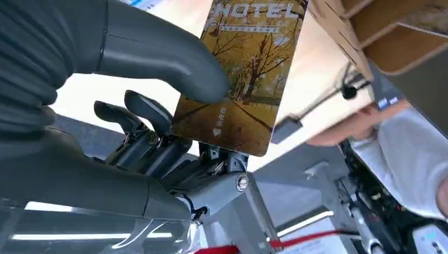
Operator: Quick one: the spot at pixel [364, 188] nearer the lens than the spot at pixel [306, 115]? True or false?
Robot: false
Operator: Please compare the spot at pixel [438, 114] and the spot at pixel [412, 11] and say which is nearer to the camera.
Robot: the spot at pixel [412, 11]
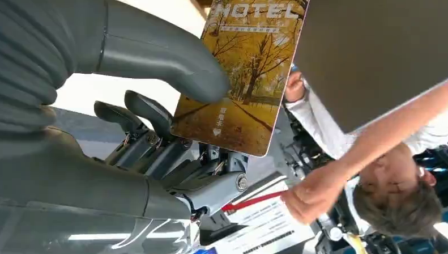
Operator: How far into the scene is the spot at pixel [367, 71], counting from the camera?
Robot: 26.1 centimeters
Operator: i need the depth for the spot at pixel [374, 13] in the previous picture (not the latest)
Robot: 16.7 centimeters
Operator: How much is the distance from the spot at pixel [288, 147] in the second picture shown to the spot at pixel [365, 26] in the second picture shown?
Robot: 178.0 centimeters
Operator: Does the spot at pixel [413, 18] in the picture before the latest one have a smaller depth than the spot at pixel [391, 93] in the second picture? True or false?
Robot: true
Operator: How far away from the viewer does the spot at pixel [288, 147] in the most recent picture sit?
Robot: 200.0 centimeters
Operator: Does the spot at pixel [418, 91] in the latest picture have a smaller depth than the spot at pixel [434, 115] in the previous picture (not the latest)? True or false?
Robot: true
